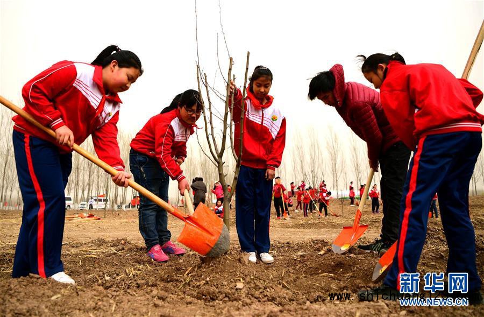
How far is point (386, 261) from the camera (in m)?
2.418
